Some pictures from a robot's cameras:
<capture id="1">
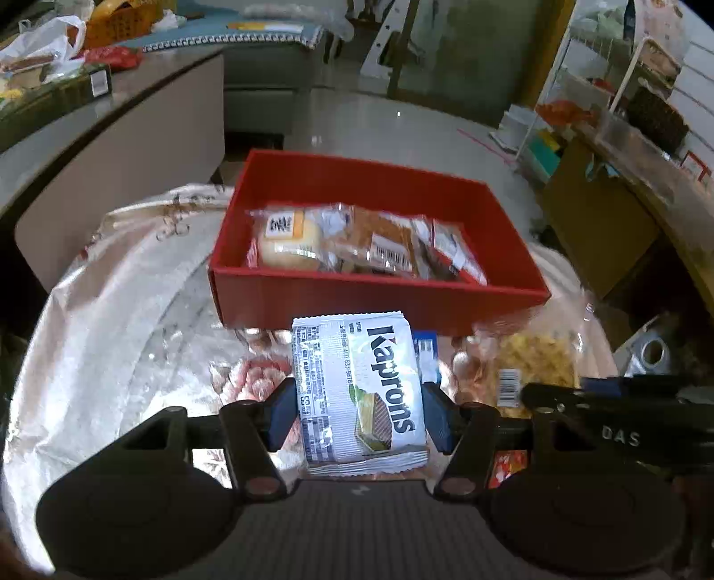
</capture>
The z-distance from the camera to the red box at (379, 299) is 246 mm.
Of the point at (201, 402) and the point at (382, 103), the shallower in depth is the point at (201, 402).
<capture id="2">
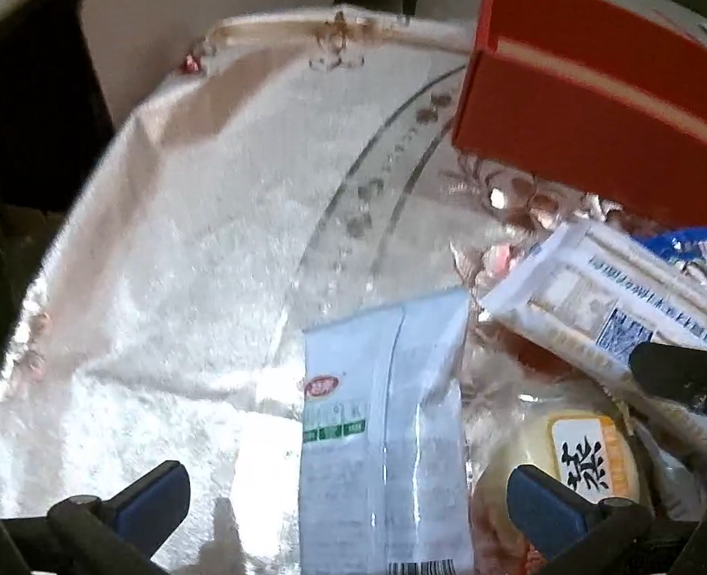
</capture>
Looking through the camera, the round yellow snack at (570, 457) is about 152 mm away.
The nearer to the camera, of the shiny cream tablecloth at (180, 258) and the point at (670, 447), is the point at (670, 447).
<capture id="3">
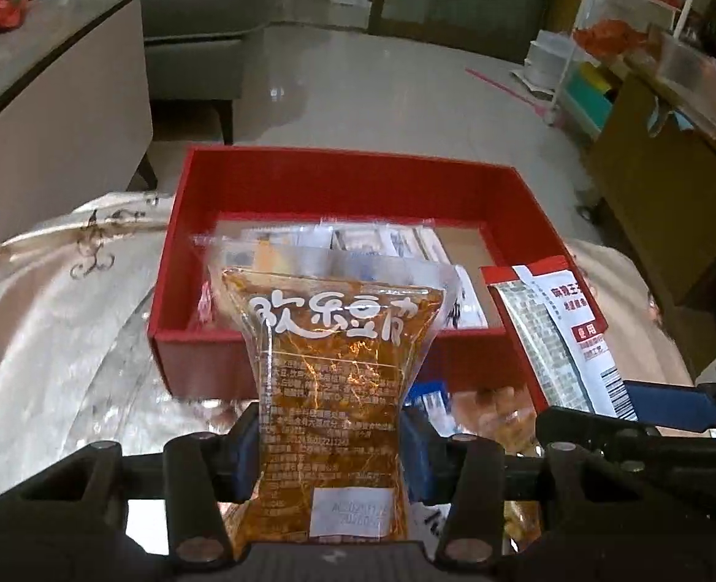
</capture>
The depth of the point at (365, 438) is 136 mm.
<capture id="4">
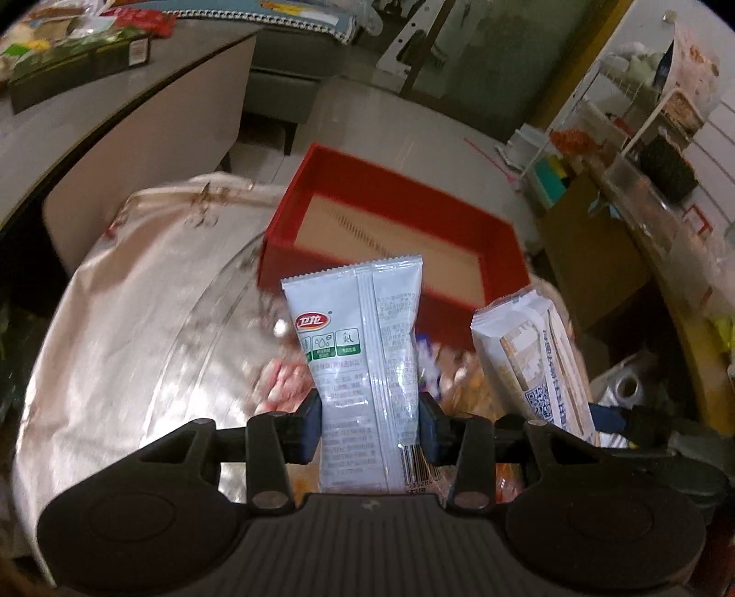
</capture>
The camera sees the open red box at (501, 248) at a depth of 418 mm.
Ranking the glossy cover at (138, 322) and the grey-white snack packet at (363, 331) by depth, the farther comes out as the glossy cover.
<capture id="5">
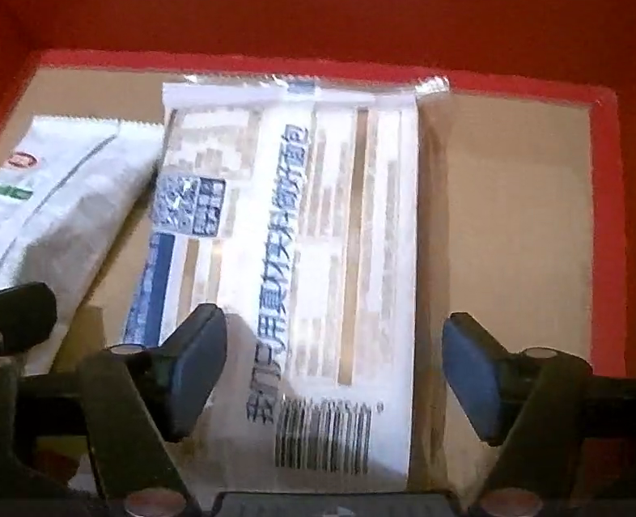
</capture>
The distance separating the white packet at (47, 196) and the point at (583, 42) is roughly 196 mm.
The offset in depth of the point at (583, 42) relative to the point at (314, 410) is 30 mm.
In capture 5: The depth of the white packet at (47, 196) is 196 mm.
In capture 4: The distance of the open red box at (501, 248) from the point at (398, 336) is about 333 mm.
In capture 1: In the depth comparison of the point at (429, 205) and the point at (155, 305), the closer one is the point at (155, 305).
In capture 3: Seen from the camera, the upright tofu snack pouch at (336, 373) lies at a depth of 139 mm.
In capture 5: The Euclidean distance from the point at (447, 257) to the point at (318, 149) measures 53 mm.
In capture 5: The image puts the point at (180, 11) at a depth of 213 mm.
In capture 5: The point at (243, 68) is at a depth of 227 mm.
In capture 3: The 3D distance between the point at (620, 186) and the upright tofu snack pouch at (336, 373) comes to 877 mm.
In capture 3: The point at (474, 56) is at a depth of 1637 mm.
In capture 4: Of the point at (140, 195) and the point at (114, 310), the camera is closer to the point at (114, 310).
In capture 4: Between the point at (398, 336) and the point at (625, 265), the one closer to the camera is the point at (398, 336).
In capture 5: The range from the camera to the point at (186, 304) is 172 mm.
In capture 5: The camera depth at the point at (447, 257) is 189 mm.
